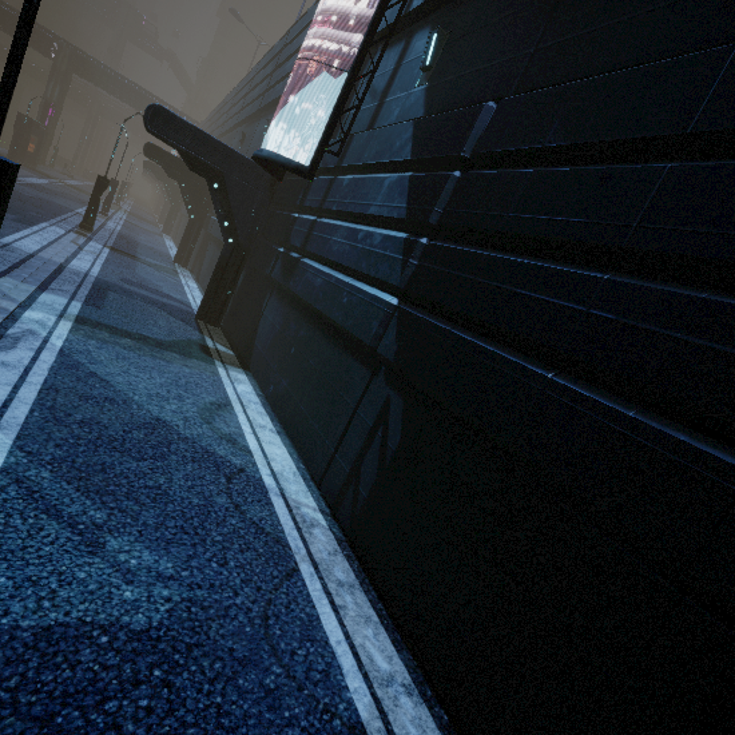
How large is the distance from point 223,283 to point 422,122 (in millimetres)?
8625

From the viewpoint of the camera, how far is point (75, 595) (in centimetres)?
322

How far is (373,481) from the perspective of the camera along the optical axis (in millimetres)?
5447

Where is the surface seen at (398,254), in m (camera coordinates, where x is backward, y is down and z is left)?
(-6.27, -1.63, -0.47)

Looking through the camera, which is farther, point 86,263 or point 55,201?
point 55,201

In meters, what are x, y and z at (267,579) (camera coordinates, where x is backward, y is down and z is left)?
(-4.25, 2.14, 1.00)

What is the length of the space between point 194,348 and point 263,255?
330cm

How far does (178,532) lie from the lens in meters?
4.33

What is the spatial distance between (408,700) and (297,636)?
1112 mm

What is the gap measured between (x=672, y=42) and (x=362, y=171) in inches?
218

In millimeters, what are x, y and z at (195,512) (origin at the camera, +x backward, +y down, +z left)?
(-4743, 1616, 1899)

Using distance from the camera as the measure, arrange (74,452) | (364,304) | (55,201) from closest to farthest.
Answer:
(74,452) → (364,304) → (55,201)

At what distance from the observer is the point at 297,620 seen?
3.91 meters

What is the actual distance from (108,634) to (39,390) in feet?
12.8

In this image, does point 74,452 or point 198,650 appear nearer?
point 198,650

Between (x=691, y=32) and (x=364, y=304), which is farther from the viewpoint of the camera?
(x=364, y=304)

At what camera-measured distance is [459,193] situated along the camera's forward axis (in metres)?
5.54

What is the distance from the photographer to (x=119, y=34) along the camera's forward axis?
8122 centimetres

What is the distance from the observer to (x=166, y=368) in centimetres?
848

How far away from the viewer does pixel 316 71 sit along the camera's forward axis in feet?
44.7

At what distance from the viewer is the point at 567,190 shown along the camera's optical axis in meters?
4.11

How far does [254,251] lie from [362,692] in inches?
467

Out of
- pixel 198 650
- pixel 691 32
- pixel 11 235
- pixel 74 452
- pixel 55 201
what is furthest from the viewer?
pixel 55 201
